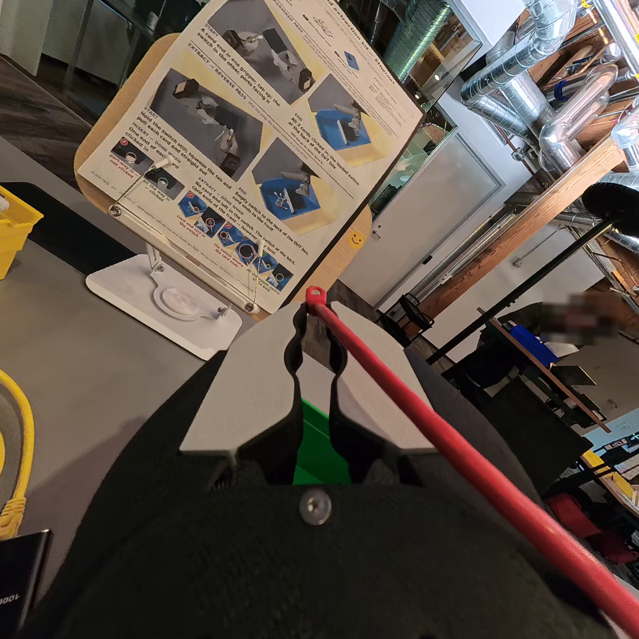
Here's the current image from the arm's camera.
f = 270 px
What's the depth to the spot at (325, 351), in feet? -> 7.6 ft
What's the depth to the spot at (515, 169), in feet? -> 11.2 ft
Estimate the distance between the camera and the spot at (609, 488). Measure in feet. -> 9.0 ft
What is the depth value of the spot at (360, 290), in feet? -> 14.3 ft
